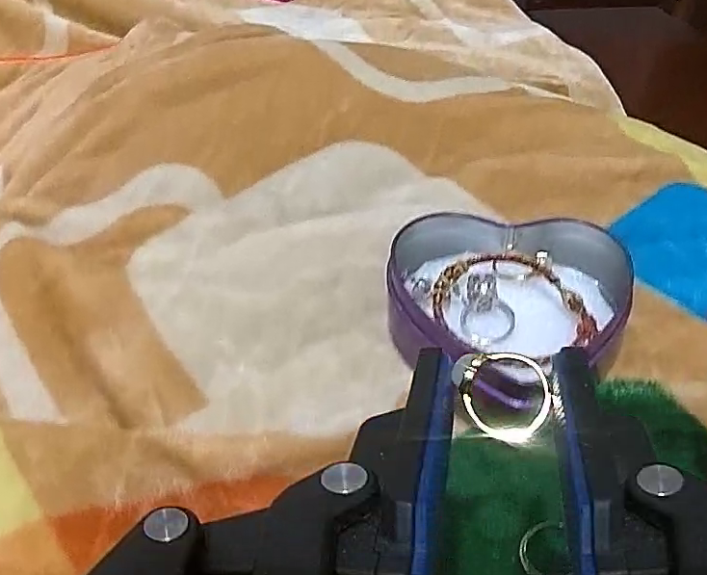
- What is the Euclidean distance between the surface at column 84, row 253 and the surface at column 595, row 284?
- 23 centimeters.
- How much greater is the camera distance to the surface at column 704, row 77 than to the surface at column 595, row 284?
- 134 centimeters.
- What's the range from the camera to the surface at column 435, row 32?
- 58 centimeters.
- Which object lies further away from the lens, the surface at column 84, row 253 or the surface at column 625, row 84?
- The surface at column 625, row 84.
